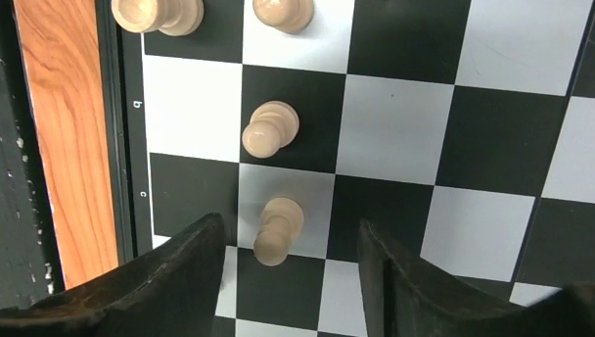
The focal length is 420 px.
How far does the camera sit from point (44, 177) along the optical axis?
0.648 feet

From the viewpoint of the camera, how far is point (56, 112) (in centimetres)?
18.2

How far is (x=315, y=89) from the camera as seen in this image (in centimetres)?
14.3

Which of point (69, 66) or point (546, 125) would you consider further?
point (69, 66)

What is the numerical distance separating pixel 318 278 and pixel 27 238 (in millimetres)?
147

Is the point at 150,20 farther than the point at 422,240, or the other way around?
the point at 422,240

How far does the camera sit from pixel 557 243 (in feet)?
0.49

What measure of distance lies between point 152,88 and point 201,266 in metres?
0.07

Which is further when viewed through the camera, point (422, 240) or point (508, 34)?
point (422, 240)

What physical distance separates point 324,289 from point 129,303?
0.11m

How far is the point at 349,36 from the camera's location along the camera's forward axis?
13.6 cm

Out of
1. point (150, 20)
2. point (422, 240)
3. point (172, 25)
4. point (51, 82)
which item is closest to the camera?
point (150, 20)

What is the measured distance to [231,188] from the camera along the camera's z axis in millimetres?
160

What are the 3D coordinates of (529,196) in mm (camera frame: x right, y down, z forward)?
(82, 10, 145)

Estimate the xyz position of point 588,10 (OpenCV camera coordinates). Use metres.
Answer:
(0.088, -0.048, 0.124)

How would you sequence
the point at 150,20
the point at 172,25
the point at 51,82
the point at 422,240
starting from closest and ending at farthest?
1. the point at 150,20
2. the point at 172,25
3. the point at 422,240
4. the point at 51,82

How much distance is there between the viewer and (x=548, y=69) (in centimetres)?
13.1

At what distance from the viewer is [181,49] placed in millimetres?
145

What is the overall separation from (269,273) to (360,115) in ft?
0.24

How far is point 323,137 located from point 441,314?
9.4 centimetres

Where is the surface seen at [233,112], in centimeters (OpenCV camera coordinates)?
(-2.3, -2.0, 15.0)

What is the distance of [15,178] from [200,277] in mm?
133

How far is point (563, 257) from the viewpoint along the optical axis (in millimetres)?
151
